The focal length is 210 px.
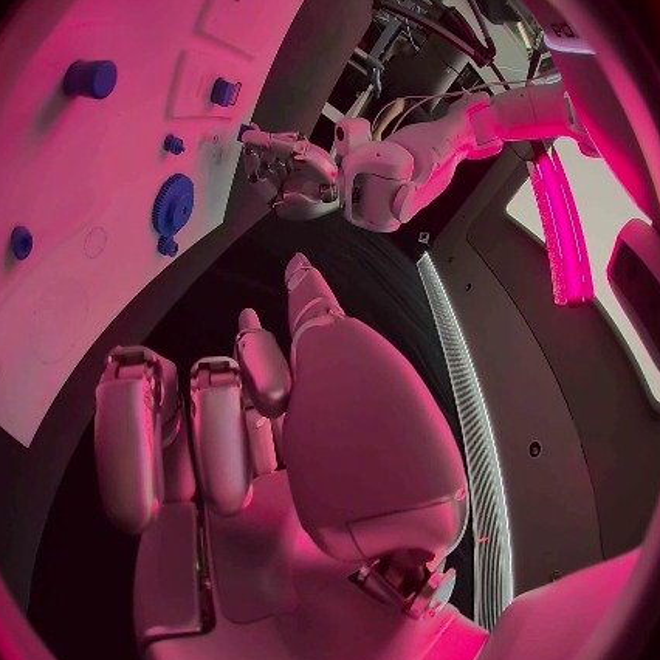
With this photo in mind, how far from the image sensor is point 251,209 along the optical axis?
0.47 meters

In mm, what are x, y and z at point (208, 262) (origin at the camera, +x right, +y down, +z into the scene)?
(-250, -116, 378)

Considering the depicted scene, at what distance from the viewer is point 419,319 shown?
1845 mm

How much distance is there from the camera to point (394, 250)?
2.62 meters

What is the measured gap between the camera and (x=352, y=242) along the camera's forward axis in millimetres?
1805

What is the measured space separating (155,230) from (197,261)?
0.17 m

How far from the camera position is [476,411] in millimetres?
1278

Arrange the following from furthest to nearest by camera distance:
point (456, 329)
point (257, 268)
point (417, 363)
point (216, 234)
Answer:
1. point (456, 329)
2. point (417, 363)
3. point (257, 268)
4. point (216, 234)

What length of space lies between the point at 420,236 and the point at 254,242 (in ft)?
8.58

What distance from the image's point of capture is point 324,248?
1417 millimetres

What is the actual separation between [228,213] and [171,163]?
0.22 m

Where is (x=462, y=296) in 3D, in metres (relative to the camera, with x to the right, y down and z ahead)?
(1.373, -0.288, 1.919)

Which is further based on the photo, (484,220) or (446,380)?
(484,220)

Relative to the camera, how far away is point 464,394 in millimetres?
1447

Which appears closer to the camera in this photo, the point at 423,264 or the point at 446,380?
the point at 446,380

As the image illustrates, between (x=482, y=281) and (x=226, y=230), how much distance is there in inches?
86.55

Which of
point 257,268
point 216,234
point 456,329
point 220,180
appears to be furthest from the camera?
point 456,329

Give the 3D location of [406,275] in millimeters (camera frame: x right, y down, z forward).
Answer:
(908, -523, 2356)

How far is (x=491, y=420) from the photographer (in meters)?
1.14

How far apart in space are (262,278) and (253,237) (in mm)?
252

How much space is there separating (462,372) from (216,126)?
6.277ft

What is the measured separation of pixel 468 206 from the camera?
2396mm

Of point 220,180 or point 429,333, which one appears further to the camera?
point 429,333
